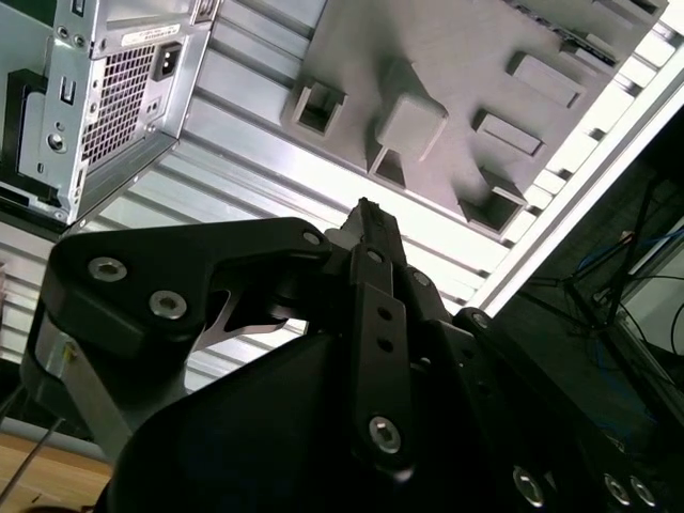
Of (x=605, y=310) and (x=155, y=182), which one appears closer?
(x=155, y=182)

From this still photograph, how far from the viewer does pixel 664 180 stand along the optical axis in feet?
3.942

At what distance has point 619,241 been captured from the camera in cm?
131.6

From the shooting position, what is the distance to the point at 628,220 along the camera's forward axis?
128.0 cm

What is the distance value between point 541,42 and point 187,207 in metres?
0.327

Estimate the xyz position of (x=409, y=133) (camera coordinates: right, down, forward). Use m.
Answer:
(0.034, -0.060, 0.210)

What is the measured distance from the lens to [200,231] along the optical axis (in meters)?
0.097

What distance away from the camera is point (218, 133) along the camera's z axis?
36.2cm

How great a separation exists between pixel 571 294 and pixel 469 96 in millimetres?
1116

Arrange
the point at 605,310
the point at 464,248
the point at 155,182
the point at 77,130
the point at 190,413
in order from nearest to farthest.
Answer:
the point at 190,413
the point at 77,130
the point at 155,182
the point at 464,248
the point at 605,310

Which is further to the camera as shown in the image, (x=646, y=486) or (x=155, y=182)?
(x=155, y=182)

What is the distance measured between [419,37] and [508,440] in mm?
308

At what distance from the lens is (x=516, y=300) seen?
4.715 ft

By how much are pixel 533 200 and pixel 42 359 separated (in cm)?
38.8

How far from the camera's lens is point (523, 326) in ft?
4.886

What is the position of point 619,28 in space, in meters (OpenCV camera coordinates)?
(0.201, -0.163, 0.301)

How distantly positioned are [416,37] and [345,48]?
5.3 centimetres

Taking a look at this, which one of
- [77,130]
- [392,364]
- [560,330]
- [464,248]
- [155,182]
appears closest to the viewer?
[392,364]

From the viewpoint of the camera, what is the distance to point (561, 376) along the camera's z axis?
161.6 centimetres

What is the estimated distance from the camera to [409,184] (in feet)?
1.227

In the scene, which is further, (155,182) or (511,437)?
(155,182)

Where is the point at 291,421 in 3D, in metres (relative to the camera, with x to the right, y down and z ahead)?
(-0.008, 0.027, 0.067)

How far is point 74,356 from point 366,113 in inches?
12.08
